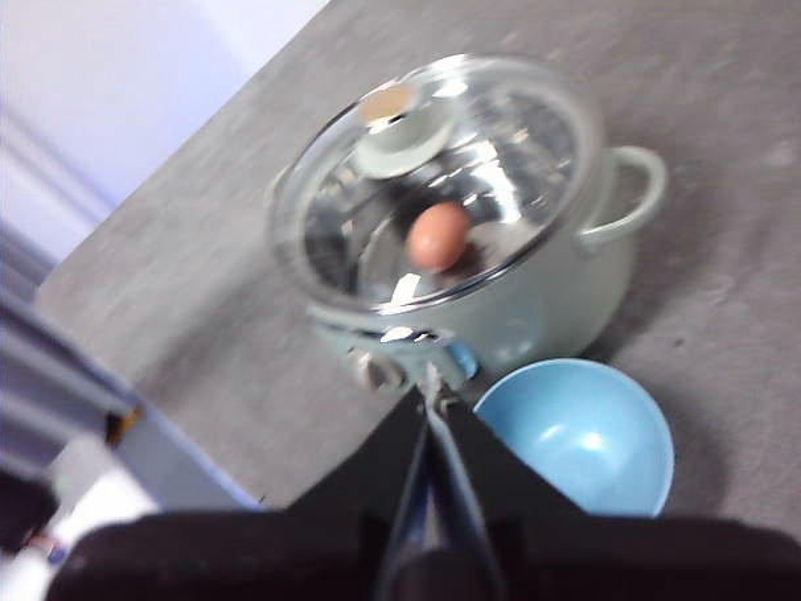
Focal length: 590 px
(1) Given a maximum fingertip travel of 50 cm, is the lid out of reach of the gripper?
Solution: no
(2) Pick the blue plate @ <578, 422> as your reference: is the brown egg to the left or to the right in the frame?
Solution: left
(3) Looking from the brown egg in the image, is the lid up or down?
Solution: up
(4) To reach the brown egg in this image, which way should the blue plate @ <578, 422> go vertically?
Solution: up
